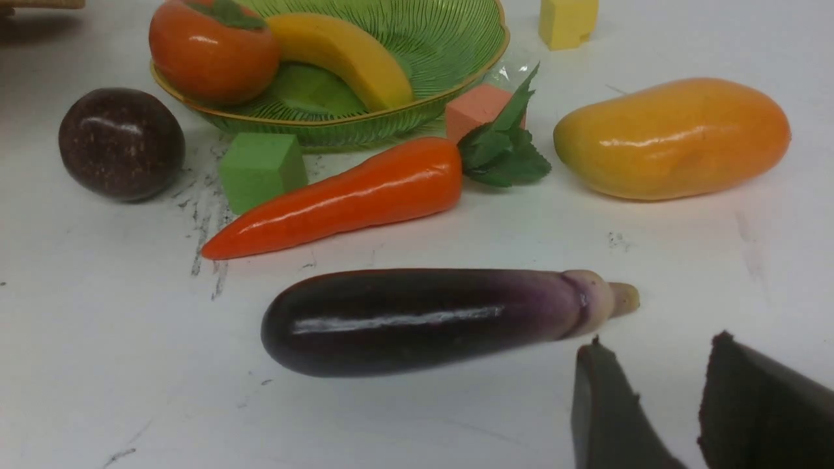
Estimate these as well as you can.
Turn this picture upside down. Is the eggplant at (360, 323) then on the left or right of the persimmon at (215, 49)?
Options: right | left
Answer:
left
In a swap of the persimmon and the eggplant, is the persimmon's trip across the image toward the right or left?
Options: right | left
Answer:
right
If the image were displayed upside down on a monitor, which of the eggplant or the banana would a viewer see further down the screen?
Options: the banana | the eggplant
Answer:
the banana
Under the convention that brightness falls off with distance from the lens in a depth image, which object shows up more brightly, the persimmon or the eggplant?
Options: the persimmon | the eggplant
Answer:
the eggplant
